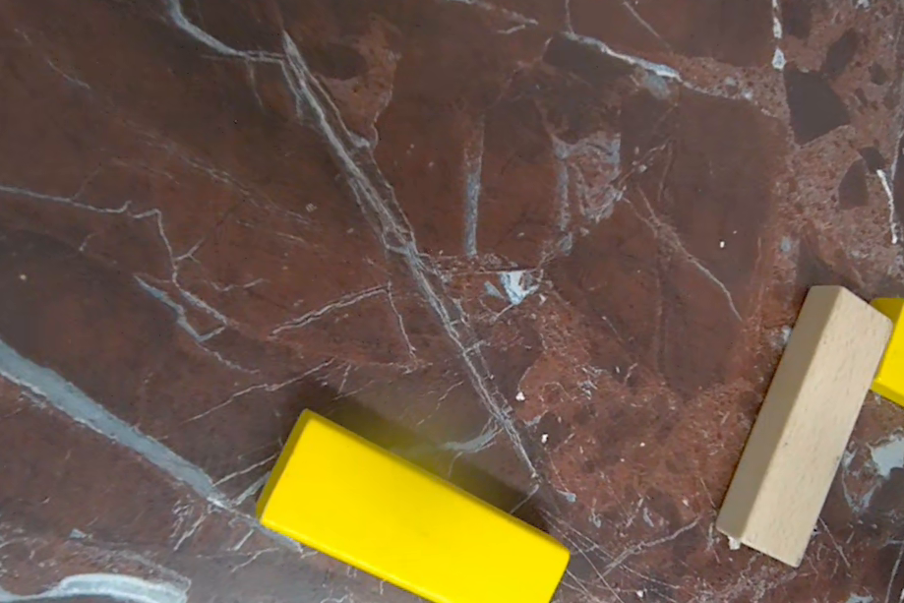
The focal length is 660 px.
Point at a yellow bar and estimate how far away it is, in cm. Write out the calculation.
Position in the image: (352, 502)
Edge pixels: (277, 464), (550, 598)
Size in pixels = sqrt((550 - 277)**2 + (598 - 464)**2) = 304 px
True size ~ 9.0 cm
Depth = focal length * true size / size in pixels = 660 * 9.0 / 304 = 19.5 cm
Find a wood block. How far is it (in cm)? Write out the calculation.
Position in the image: (838, 337)
Edge pixels: (755, 548), (855, 296)
Size in pixels = sqrt((855 - 755)**2 + (548 - 296)**2) = 271 px
True size ~ 8.9 cm
Depth = focal length * true size / size in pixels = 660 * 8.9 / 271 = 21.7 cm
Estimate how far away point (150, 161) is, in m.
0.17
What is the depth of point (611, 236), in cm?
21.4
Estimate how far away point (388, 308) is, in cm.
19.4
